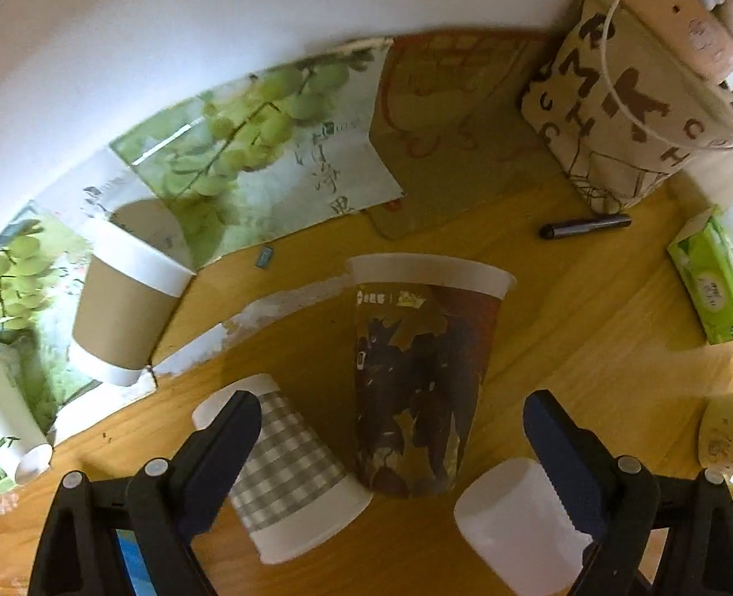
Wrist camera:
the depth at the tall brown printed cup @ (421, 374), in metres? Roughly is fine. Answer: 0.14
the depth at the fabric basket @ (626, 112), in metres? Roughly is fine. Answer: 0.16
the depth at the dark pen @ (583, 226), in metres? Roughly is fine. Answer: 0.23
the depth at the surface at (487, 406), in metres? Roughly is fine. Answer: 0.21
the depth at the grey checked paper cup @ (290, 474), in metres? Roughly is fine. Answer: 0.13
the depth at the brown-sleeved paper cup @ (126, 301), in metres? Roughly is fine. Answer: 0.15
